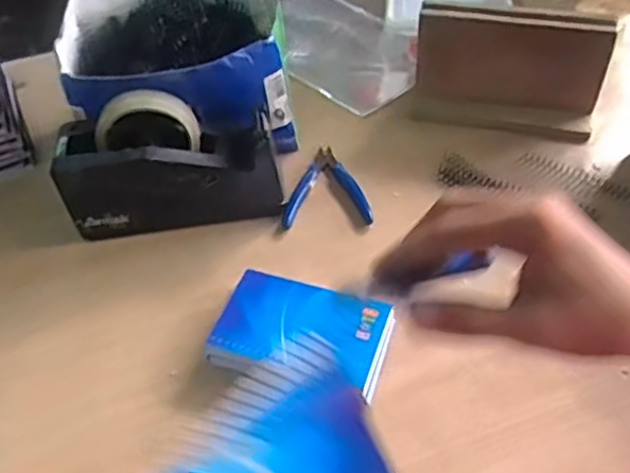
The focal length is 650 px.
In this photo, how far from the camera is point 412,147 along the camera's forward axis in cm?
75.3

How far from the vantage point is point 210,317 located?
0.58m

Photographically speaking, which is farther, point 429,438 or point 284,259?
point 284,259

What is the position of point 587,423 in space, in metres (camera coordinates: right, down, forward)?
(0.209, 0.144, 0.500)

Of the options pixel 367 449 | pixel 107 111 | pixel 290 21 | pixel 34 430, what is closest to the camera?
pixel 367 449

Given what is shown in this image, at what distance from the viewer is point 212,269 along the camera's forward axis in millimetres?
628

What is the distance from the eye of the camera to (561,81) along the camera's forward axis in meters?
0.74

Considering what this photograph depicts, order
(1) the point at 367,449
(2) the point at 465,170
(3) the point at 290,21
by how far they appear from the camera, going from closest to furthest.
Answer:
(1) the point at 367,449, (2) the point at 465,170, (3) the point at 290,21

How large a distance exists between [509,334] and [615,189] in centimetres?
44.0

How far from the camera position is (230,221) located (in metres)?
0.66

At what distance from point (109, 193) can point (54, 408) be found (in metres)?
0.20

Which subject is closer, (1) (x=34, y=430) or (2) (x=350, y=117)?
(1) (x=34, y=430)

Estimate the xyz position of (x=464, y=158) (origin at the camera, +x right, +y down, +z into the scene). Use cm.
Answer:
(16.3, -8.5, 70.9)

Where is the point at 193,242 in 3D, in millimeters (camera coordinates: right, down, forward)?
(-121, 6, 649)

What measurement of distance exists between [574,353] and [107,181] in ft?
1.52

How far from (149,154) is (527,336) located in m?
0.42

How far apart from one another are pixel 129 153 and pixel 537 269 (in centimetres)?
42.8

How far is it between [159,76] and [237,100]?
80 millimetres

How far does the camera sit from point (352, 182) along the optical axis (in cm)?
68.7

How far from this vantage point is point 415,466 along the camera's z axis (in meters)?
0.48

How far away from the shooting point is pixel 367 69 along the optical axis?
0.91 m

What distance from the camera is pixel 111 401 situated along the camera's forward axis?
0.56 m

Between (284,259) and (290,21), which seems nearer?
(284,259)
